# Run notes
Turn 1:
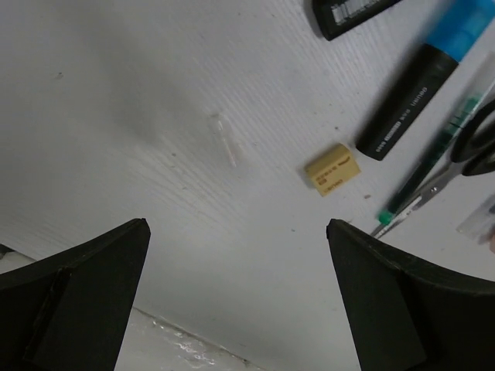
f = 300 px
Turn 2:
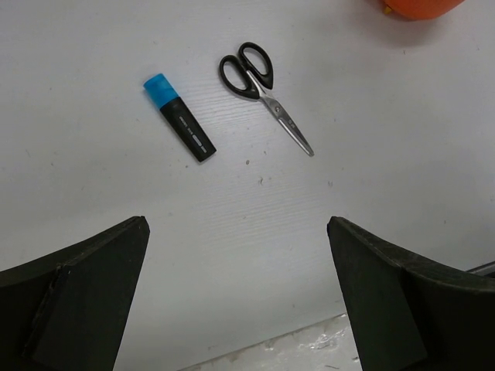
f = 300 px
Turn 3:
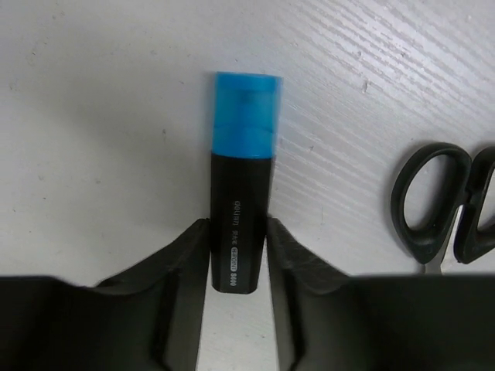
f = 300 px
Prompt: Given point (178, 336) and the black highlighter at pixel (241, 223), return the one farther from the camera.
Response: the black highlighter at pixel (241, 223)

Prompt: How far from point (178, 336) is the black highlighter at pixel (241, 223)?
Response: 5.8 centimetres

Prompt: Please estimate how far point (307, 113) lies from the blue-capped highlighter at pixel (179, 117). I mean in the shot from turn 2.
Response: 15.6 centimetres

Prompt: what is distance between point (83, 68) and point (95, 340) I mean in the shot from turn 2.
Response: 31.4 centimetres

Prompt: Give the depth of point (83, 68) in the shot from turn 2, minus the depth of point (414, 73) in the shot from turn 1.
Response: 14.3 centimetres

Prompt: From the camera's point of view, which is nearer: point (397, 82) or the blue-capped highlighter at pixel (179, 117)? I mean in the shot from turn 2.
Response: the blue-capped highlighter at pixel (179, 117)

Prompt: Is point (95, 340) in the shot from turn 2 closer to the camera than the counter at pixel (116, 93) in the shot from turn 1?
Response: yes

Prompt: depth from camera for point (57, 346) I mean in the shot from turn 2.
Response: 8.1 centimetres

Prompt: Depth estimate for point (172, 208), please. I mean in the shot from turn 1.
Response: 20.7 centimetres

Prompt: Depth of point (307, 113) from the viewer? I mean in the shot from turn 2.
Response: 37.8 centimetres

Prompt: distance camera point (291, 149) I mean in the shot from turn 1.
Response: 20.2 centimetres

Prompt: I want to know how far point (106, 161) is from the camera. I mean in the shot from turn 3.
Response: 13.7 centimetres

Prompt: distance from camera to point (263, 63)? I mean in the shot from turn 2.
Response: 36.9 centimetres

